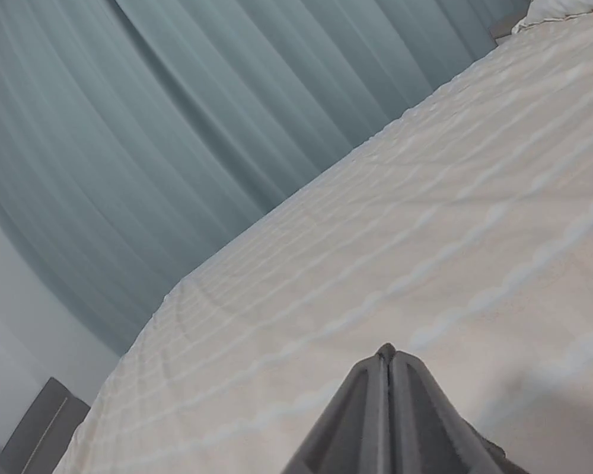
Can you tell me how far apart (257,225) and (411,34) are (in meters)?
0.938

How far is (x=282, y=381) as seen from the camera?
298mm

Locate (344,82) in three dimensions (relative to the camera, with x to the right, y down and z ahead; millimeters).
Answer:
(171, -614, 1117)

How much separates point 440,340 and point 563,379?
0.293 feet

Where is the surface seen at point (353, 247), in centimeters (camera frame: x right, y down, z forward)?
(7.5, 1.4, 40.4)

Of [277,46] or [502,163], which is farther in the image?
[277,46]

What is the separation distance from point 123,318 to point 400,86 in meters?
2.147

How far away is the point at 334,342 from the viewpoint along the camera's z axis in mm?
285

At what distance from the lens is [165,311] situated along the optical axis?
1.066 meters

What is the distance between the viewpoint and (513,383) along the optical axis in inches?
5.18

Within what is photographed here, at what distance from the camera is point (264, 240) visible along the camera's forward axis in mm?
803

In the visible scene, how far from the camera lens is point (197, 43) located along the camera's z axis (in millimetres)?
1142

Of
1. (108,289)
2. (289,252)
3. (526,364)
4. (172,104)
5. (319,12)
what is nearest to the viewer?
(526,364)

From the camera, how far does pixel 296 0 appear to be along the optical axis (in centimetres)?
100.0

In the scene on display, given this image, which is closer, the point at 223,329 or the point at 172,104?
the point at 223,329

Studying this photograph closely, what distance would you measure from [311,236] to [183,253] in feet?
4.074

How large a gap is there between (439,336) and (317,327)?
15.1cm

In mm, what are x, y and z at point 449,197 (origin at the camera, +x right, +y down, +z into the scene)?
(173, -44, 317)

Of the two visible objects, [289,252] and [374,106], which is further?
[374,106]

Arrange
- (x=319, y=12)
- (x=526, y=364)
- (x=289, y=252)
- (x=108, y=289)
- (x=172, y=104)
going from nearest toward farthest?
(x=526, y=364)
(x=289, y=252)
(x=319, y=12)
(x=172, y=104)
(x=108, y=289)

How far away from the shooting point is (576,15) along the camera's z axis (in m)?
0.408

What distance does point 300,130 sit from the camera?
1240 millimetres

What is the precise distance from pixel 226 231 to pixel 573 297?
1.474m
